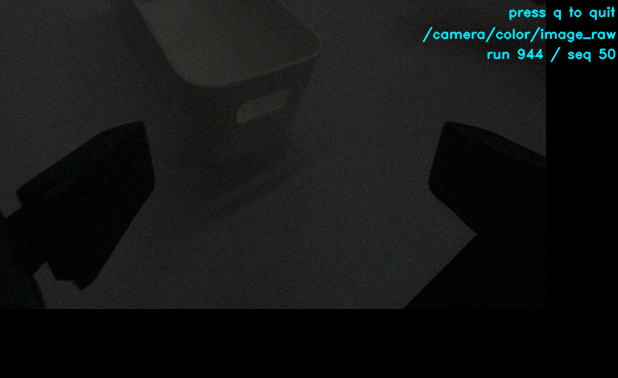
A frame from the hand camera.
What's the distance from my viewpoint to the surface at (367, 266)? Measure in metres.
0.198
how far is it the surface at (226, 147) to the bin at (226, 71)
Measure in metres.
0.118
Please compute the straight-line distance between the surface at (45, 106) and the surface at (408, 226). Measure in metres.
0.317
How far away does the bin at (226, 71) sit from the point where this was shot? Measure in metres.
0.288
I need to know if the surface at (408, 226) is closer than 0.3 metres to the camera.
yes
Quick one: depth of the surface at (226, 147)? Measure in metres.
0.203
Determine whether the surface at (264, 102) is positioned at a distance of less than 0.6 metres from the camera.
yes
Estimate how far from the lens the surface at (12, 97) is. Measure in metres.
0.237
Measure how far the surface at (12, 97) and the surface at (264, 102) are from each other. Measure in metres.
0.216
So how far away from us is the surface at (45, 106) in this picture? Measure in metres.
0.236
